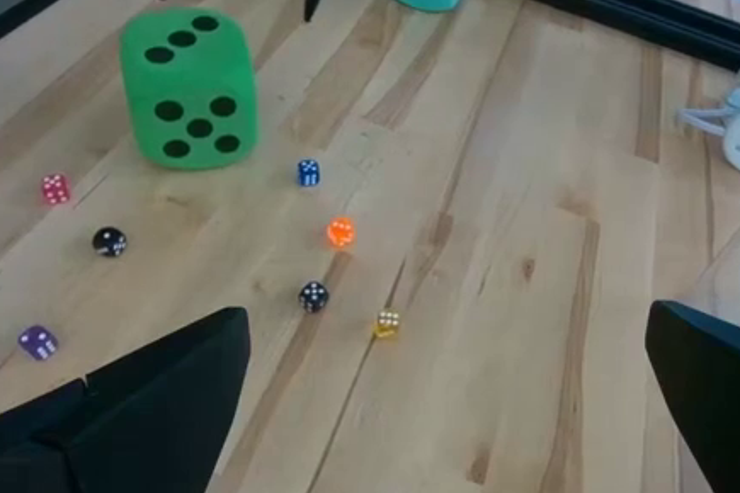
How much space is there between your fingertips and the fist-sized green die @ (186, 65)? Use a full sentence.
Distance from the claw tips to the fist-sized green die @ (186, 65) is estimated at 298mm.

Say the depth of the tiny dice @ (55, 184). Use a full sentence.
The camera sees the tiny dice @ (55, 184) at a depth of 347mm.

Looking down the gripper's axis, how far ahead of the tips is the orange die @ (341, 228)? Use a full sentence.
Along the tool axis, the orange die @ (341, 228) sits beyond the tool tip by 253mm.

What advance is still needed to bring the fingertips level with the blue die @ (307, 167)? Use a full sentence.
Only counting the approach direction, the blue die @ (307, 167) is forward of the fingertip plane by 290mm.

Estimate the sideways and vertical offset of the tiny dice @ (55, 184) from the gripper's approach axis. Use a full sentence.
Aligning the claw with the tiny dice @ (55, 184) in the tool frame takes 234mm left and 33mm down.

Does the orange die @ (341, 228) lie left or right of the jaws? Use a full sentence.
The orange die @ (341, 228) lies to the gripper's left.

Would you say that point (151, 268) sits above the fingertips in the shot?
Yes.

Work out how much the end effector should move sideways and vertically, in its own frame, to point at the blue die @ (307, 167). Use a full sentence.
The in-plane displacement from the gripper axis to the blue die @ (307, 167) amounts to 83mm left and 34mm down.

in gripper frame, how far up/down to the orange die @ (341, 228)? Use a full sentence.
The gripper's vertical error to the orange die @ (341, 228), expressed in its own frame, is 67mm down.

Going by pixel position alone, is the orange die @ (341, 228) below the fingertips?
No.

